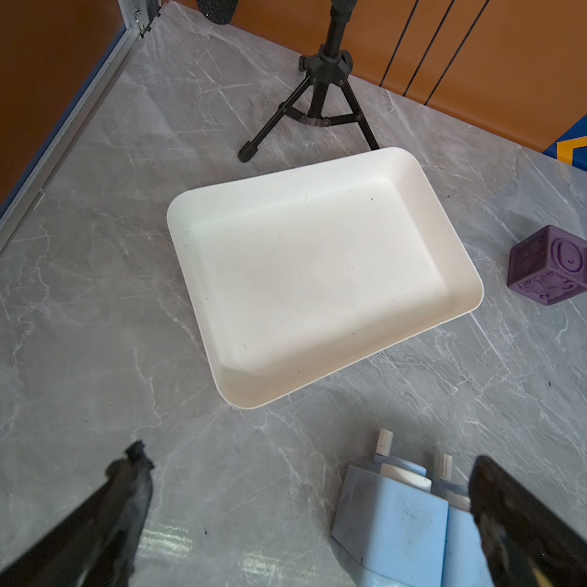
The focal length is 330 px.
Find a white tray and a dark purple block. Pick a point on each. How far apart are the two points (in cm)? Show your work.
White tray: at (325, 261), depth ≈ 34.7 cm
Dark purple block: at (550, 261), depth ≈ 34.7 cm
Offset in the image plane ≈ 23.8 cm
Depth offset = 34.7 - 34.7 = 0.0 cm
Total distance = sqrt(offset in the image plane^2 + depth offset^2) = sqrt(23.8^2 + 0.0^2) = 23.8 cm
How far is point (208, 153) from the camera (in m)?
0.363
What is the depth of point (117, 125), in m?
0.351
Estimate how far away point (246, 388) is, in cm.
28.7
